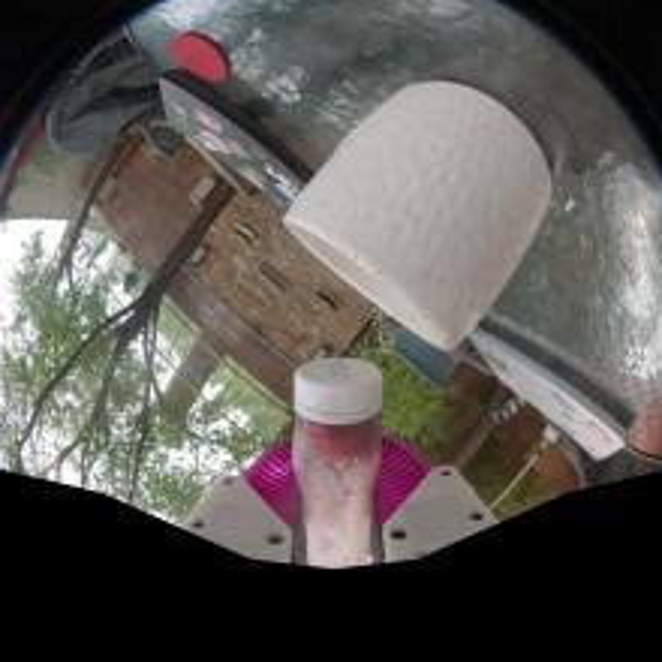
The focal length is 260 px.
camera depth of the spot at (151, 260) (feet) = 11.0
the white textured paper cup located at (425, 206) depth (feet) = 0.2
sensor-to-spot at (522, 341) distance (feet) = 0.8
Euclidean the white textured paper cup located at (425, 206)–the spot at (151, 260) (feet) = 14.7
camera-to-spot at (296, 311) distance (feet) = 11.4
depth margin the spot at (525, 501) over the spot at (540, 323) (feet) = 7.5
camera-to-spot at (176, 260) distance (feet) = 10.9
